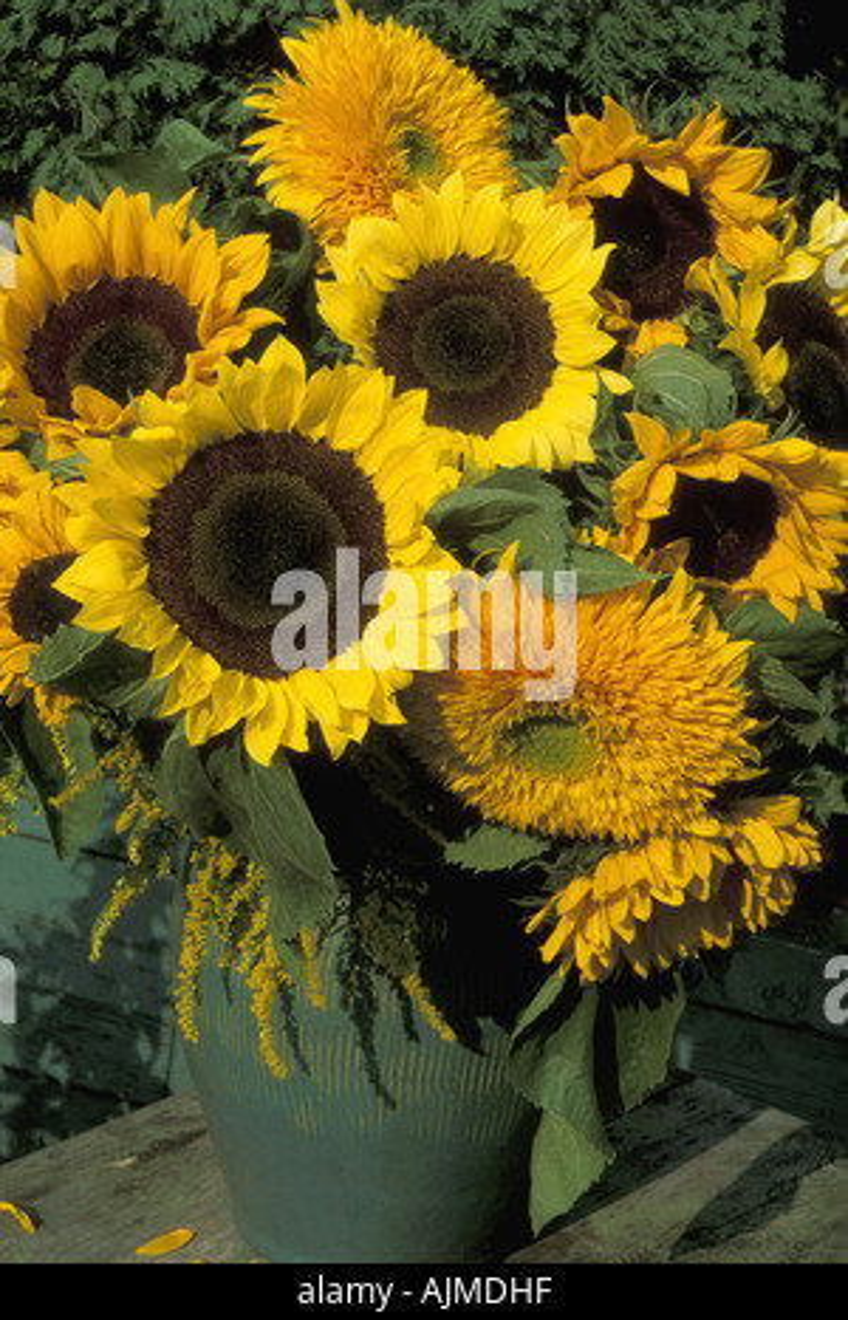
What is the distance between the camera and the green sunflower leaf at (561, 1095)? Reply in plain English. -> Roughly 1.53 m.
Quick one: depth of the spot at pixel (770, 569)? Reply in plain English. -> Roughly 1.41 m.
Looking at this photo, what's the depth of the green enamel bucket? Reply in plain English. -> Roughly 1.62 m from the viewpoint.
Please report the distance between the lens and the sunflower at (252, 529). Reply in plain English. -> Looks like 1.34 m.
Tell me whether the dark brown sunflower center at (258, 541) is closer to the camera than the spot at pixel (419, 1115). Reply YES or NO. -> YES.
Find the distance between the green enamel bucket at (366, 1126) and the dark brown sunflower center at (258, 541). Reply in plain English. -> About 0.45 m, straight-line.
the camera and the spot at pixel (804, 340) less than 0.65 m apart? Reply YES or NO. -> NO.
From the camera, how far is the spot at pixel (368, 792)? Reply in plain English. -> Maybe 1.47 m.
